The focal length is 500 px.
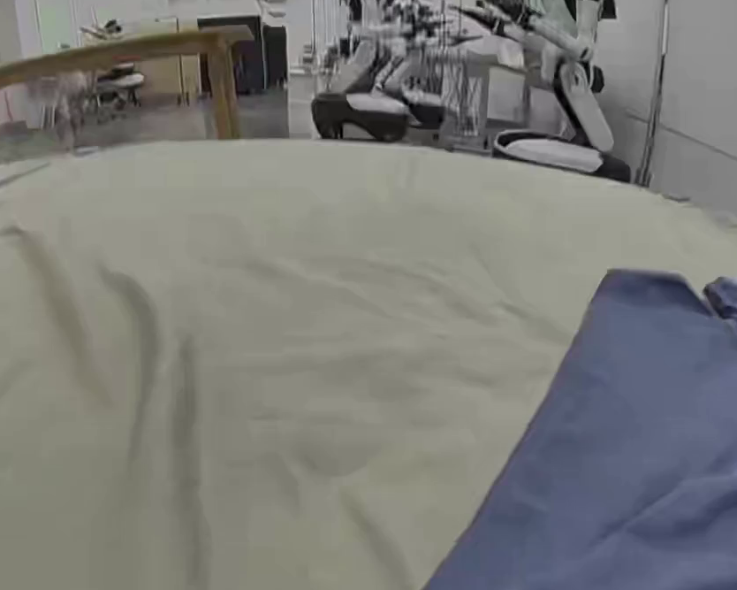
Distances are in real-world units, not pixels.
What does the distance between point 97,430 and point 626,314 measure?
364 millimetres

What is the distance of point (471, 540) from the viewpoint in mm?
164

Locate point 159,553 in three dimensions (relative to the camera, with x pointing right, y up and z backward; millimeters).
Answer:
(-67, -85, -140)

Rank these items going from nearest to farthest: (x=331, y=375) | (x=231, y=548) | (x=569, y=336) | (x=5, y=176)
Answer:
(x=231, y=548) < (x=331, y=375) < (x=569, y=336) < (x=5, y=176)

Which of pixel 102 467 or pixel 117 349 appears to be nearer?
pixel 102 467

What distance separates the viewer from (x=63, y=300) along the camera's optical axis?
0.304m

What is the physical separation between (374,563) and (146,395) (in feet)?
0.440

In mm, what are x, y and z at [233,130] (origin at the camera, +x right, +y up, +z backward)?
(-439, 599, -1714)

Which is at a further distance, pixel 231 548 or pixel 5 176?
pixel 5 176

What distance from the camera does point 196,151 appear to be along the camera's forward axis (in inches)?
33.65

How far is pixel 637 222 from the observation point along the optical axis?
70.7 centimetres

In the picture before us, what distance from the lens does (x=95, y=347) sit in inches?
9.94

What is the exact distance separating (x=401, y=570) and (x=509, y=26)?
2.806 meters

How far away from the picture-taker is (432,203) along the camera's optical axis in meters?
0.592

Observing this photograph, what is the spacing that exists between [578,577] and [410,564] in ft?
0.206

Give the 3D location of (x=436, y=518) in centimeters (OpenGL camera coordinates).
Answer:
(2.8, -7.9, -17.3)

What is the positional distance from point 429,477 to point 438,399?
54 millimetres

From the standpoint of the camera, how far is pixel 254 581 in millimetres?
137

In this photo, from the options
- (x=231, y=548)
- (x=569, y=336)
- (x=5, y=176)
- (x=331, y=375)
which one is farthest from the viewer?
(x=5, y=176)

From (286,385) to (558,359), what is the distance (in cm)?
16.5

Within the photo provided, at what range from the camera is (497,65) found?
3549 millimetres

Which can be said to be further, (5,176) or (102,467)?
(5,176)

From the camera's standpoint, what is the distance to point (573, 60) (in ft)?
7.543
